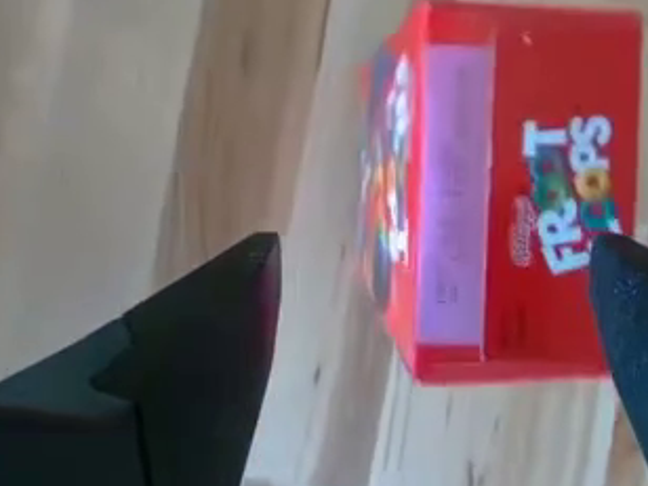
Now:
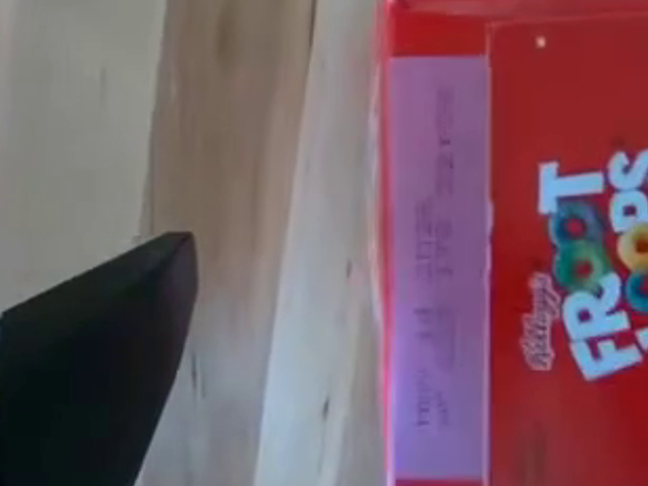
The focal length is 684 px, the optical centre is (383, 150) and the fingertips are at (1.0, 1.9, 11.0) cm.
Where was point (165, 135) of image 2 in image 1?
[190, 132]
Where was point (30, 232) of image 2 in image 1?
[64, 217]
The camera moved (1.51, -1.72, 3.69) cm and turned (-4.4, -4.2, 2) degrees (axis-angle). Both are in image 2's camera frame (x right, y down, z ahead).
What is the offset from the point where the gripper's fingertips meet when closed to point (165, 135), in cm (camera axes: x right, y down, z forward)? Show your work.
Same point in image 1: (190, 132)
Lens distortion: small
With the camera's turn undone = (190, 132) rotated by (4.4, 4.2, -2) degrees = (241, 86)
Shift in x = 241 − 165 = 76 px
Pixels from centre = 241 − 383 = -142 px
Depth = (focal length × move right − pixels from centre × move ahead) ÷ shift = (684 × 1.51 − (-142) × 3.69) ÷ 76 = (1032.84 − (-523.98)) ÷ 76 = 1556.82 ÷ 76 = 20.5 cm
Right of the camera = (x − centre x) × depth ÷ focal length = (165 − 383) × 20.5 ÷ 684 = -6.5 cm
Down from the camera = (y − centre y) × depth ÷ focal length = (135 − 150) × 20.5 ÷ 684 = -0.4 cm
Offset = (right, down, depth) − fingertips = (-6.5, -0.4, 20.5) − (1.0, 1.9, 11.0) = (-7.5, -2.3, 9.5) cm
Is that point where the fingertips would close? no
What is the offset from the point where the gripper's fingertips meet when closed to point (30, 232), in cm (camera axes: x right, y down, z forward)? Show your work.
Same point in image 1: (64, 217)
Lens distortion: small
With the camera's turn undone = (64, 217) rotated by (4.4, 4.2, -2) degrees = (126, 173)
Shift in x = 126 − 30 = 96 px
Pixels from centre = 126 − 383 = -257 px
Depth = (focal length × move right − pixels from centre × move ahead) ÷ shift = (684 × 1.51 − (-257) × 3.69) ÷ 96 = (1032.84 − (-948.33)) ÷ 96 = 1981.17 ÷ 96 = 20.6 cm
Right of the camera = (x − centre x) × depth ÷ focal length = (30 − 383) × 20.6 ÷ 684 = -10.6 cm
Down from the camera = (y − centre y) × depth ÷ focal length = (232 − 150) × 20.6 ÷ 684 = 2.5 cm
Offset = (right, down, depth) − fingertips = (-10.6, 2.5, 20.6) − (1.0, 1.9, 11.0) = (-11.6, 0.6, 9.6) cm
Is that point where the fingertips would close? no
